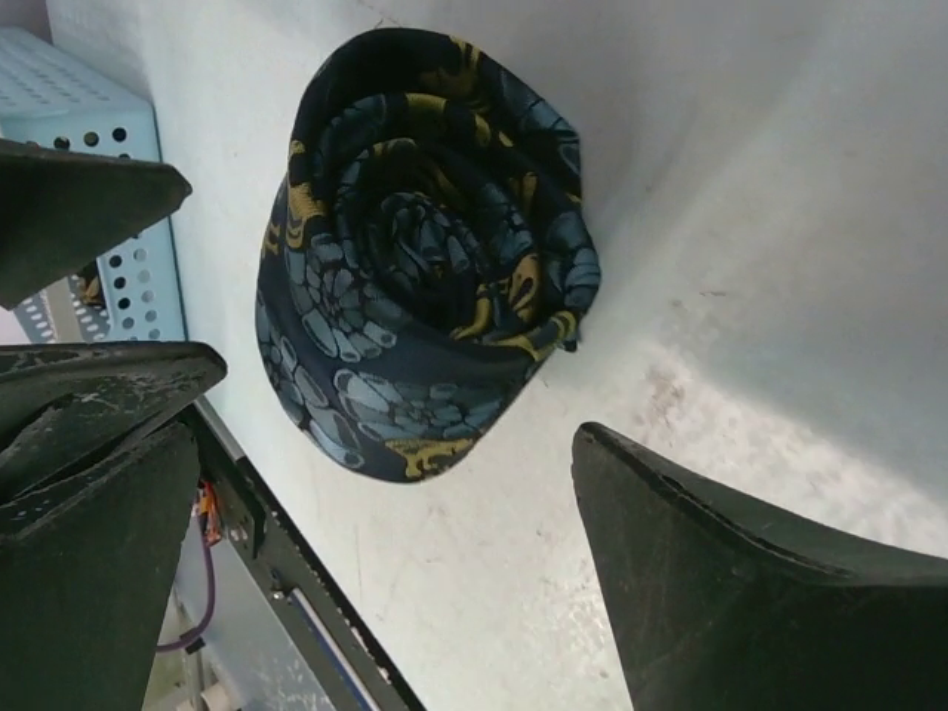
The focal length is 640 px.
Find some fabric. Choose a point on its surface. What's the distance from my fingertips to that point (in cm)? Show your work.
Where the fingertips would meet: pixel (381, 433), depth ≈ 14.9 cm
Fabric: pixel (428, 280), depth ≈ 16.4 cm
Ahead = object depth − fingertip depth = 16.4 − 14.9 = 1.5 cm
Right of the fingertips ≈ 1.2 cm
Down from the fingertips ≈ -3.7 cm
Distance = √(ahead² + right² + down²) = √(1.5² + 1.2² + (-3.7)²) = 4.2 cm
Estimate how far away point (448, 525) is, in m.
0.265
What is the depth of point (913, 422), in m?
0.119
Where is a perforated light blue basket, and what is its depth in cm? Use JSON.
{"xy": [58, 107], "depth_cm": 32.9}
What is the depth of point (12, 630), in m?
0.077
